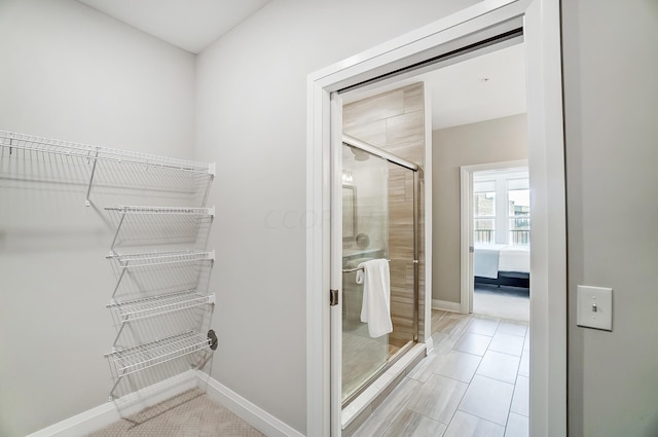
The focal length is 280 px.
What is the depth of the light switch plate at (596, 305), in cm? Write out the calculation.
Endpoints: (594, 286), (594, 329)
Actual size ≈ 12.1 cm
Size in pixels = 329 - 286 = 43 px
Distance from the camera = focal length * actual size / size in pixels = 280 * 12.1 / 43 = 78.8 cm
